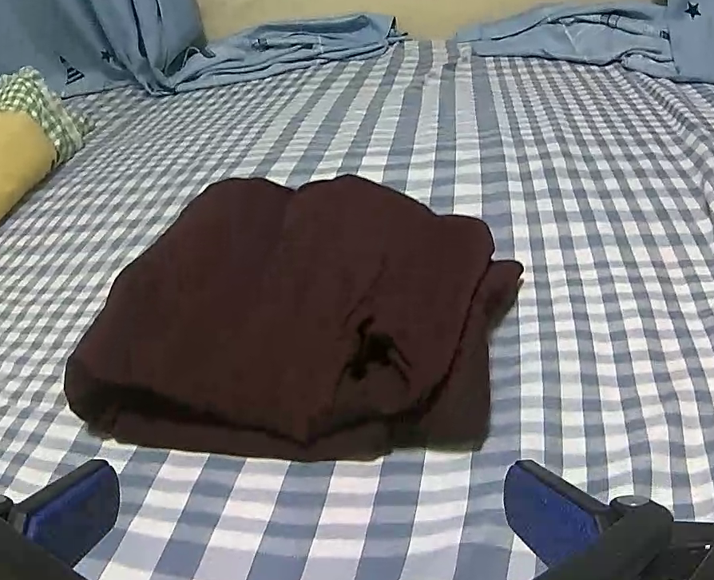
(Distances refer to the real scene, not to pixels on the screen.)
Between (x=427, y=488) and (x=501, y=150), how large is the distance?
0.532 m

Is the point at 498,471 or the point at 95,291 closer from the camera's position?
the point at 498,471

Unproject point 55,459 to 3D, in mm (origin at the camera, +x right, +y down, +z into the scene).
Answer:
(-239, 134, 420)

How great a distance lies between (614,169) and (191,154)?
0.635 m

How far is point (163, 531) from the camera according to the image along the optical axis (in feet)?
1.168

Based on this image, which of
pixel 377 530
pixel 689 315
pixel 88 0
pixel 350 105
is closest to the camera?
pixel 377 530

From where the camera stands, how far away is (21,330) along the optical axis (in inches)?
23.13

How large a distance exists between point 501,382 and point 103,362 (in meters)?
0.292

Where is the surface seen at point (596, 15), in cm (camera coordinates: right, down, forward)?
(52.9, -60.2, 113.9)

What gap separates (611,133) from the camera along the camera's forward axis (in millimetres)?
789

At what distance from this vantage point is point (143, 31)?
1.225 metres

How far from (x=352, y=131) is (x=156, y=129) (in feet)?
1.420

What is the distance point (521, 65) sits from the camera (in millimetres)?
1095

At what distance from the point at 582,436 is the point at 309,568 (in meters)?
0.200

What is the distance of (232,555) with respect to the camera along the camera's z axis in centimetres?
33.8

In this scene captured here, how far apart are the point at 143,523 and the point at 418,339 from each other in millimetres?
221

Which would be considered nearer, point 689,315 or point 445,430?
point 445,430

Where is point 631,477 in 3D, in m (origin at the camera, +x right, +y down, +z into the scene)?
(0.175, 0.115, 0.337)

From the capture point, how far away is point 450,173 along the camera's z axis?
28.57 inches

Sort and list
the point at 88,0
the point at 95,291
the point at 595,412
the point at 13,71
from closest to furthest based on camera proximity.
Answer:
the point at 595,412, the point at 95,291, the point at 88,0, the point at 13,71

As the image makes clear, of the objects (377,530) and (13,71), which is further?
(13,71)

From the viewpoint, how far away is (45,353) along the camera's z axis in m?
0.545

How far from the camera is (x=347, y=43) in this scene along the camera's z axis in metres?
1.294
